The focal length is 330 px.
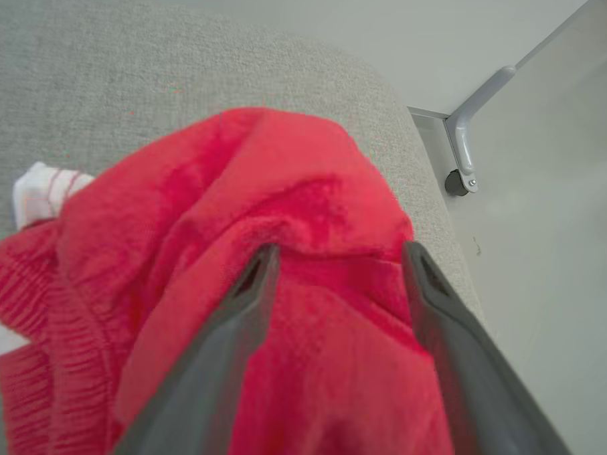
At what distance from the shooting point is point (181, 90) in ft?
0.624

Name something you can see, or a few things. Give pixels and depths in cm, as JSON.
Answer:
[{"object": "smooth grey floor", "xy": [567, 288], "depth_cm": 73.3}]

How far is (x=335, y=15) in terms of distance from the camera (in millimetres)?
525

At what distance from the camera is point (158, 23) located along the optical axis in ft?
0.675

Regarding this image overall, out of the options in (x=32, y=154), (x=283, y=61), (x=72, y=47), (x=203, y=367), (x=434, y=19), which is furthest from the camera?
(x=434, y=19)

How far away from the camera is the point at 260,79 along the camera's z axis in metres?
0.220

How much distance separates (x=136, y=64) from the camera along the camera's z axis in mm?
186

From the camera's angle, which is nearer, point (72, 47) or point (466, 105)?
point (72, 47)

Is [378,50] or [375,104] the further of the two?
[378,50]

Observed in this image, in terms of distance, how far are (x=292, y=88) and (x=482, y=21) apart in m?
0.554

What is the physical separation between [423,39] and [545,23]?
0.251 meters

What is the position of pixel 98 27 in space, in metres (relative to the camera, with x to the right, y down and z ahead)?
(-0.114, -0.112, 0.187)

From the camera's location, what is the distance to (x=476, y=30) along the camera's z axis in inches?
23.06

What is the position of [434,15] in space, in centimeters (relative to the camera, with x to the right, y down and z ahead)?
(22.5, -36.7, 54.6)

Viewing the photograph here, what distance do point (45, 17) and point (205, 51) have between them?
82mm

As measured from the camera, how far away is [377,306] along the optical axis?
12.2 cm

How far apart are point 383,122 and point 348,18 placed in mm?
370

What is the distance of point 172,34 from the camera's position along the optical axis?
20.6 cm
